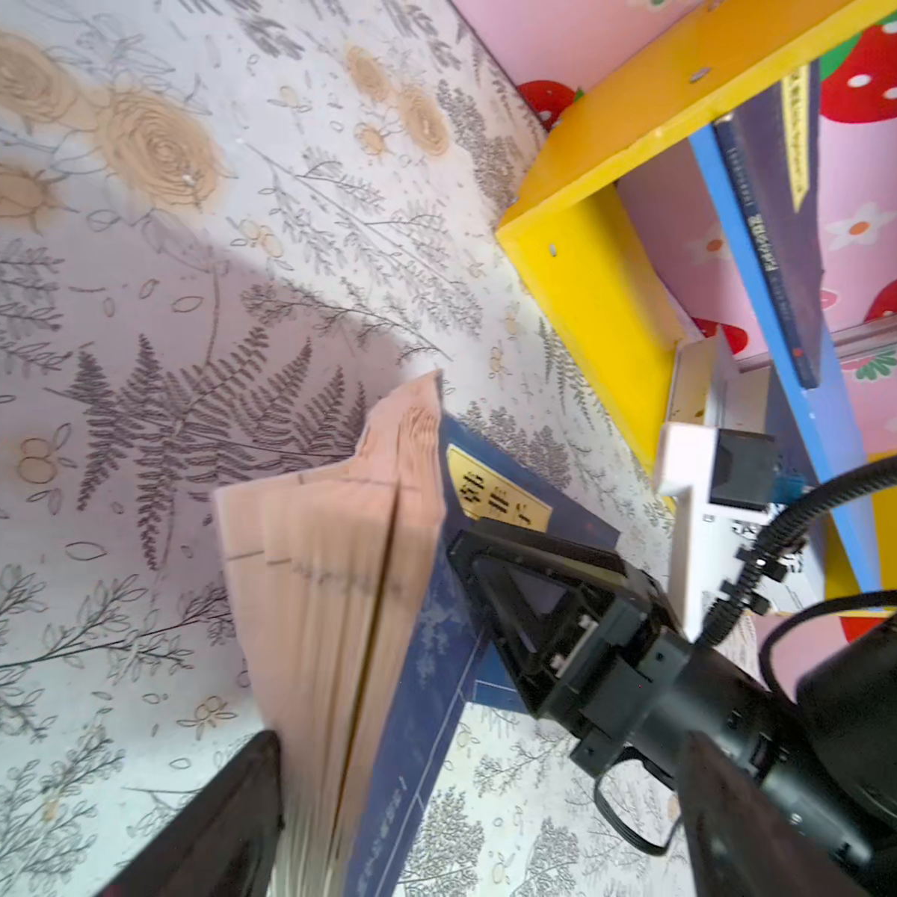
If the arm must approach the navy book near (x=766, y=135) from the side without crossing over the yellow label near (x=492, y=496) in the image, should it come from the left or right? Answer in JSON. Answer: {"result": "right"}
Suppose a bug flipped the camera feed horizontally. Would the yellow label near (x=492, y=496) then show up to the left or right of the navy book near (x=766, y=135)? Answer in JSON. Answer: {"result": "right"}
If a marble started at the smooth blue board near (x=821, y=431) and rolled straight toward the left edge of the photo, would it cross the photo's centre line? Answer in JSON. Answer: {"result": "yes"}
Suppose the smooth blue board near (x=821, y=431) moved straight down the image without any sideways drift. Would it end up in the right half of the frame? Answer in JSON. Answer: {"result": "yes"}
